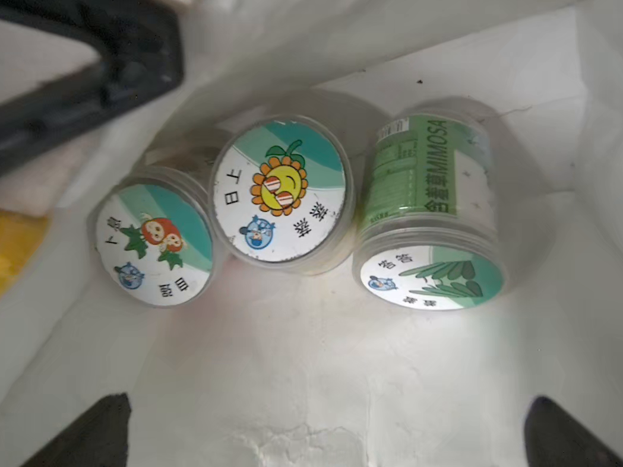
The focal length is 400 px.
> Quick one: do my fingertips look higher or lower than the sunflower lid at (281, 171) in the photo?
lower
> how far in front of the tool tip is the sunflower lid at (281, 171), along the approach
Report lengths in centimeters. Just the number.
12.9
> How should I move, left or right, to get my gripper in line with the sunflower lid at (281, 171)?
left
